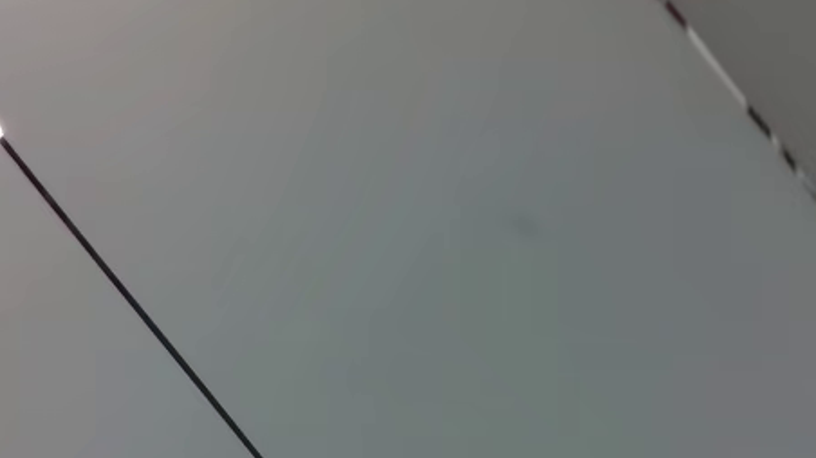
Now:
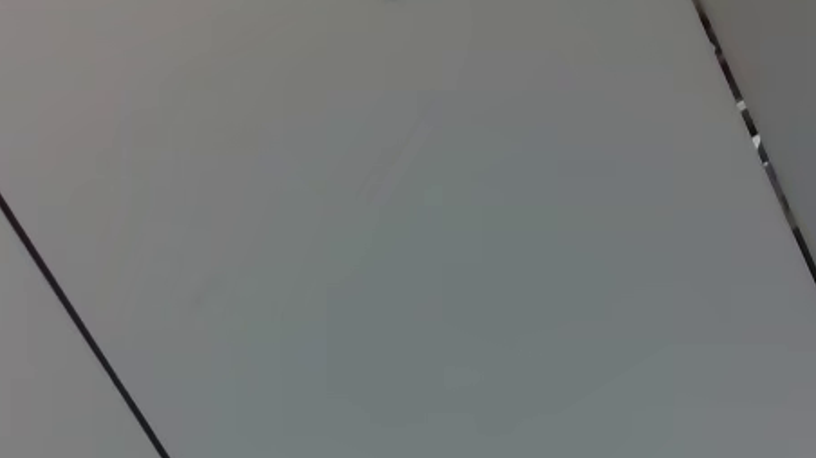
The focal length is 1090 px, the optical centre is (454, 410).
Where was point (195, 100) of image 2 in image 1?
[389, 332]
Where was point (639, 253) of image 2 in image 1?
[797, 390]
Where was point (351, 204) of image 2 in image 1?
[528, 393]
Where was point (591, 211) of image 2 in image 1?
[743, 361]
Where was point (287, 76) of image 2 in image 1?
[460, 299]
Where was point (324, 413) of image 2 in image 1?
out of view
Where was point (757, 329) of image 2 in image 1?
out of view
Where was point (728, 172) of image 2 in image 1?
out of view
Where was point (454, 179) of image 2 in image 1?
[614, 356]
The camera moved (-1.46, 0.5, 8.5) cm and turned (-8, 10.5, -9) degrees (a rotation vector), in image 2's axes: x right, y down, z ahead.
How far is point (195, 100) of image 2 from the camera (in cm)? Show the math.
Same point in image 1: (389, 332)
Lens distortion: small
With the camera's turn undone = (389, 332) rotated by (8, -10.5, 9) degrees = (207, 146)
Shift in y = 146 − 100 = 46 px
Pixels from centre = 146 − 410 = -264 px
Depth = (focal length × move down − pixels from centre × move ahead) ÷ shift = (1090 × 0.5 − (-264) × 8.5) ÷ 46 = (545 − (-2244)) ÷ 46 = 2789 ÷ 46 = 60.6 cm
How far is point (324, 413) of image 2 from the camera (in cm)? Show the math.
Same point in image 1: out of view, so can't triangulate
Depth by eye ≈ 65.5 cm
